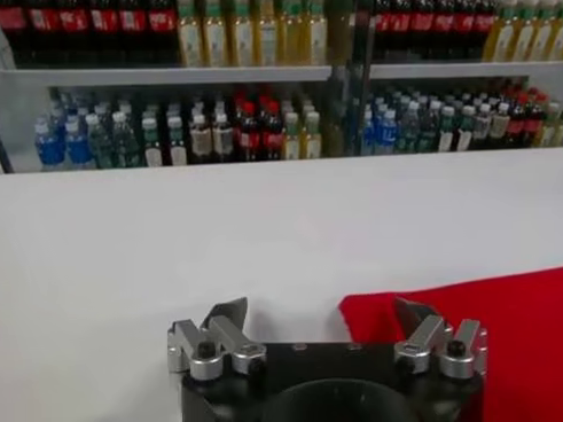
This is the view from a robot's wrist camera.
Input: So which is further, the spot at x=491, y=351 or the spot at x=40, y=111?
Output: The spot at x=40, y=111.
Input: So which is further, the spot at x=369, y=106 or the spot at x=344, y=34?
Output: The spot at x=369, y=106.
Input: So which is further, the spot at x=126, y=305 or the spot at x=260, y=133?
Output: The spot at x=260, y=133.
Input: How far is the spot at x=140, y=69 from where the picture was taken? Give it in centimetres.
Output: 103.2 cm.
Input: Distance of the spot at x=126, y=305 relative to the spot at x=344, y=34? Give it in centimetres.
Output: 99.3 cm.
